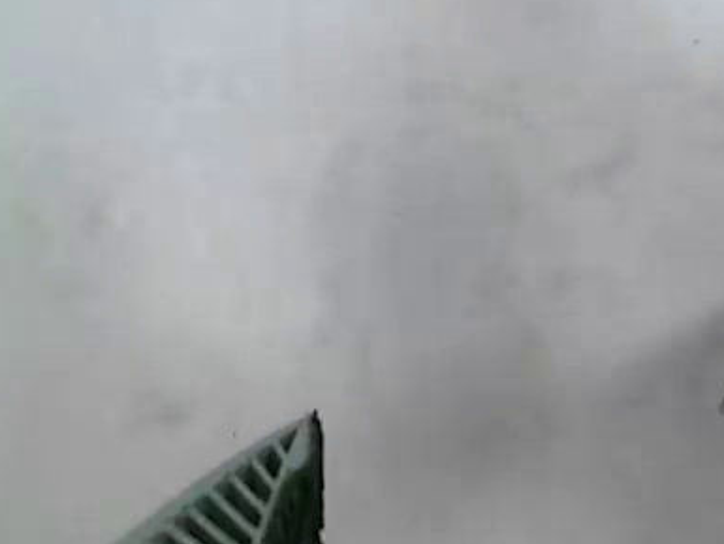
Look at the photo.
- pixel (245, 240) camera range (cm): 17.7
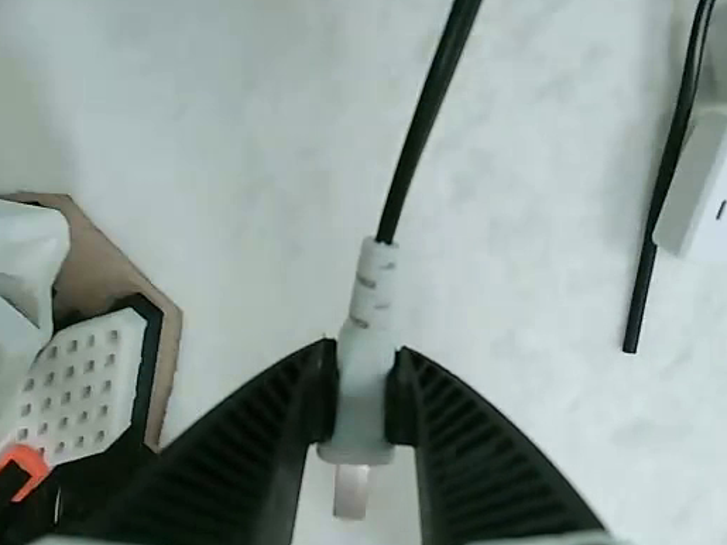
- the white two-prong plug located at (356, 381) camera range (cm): 13.1
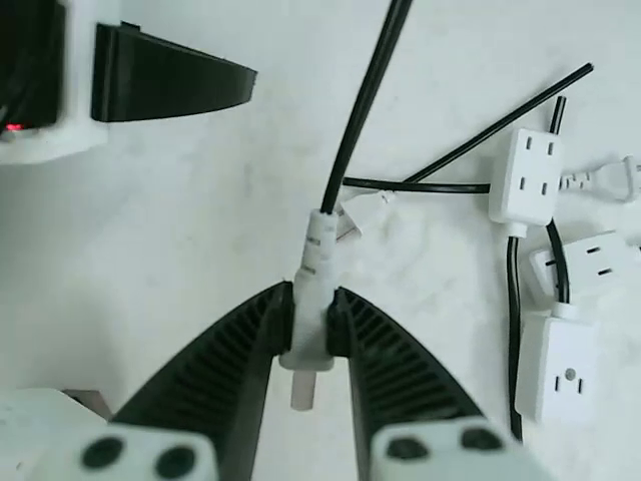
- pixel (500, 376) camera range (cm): 24.0
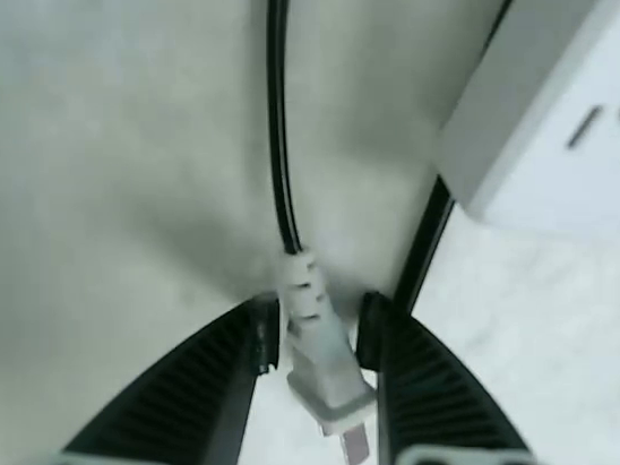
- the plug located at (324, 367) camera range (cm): 11.8
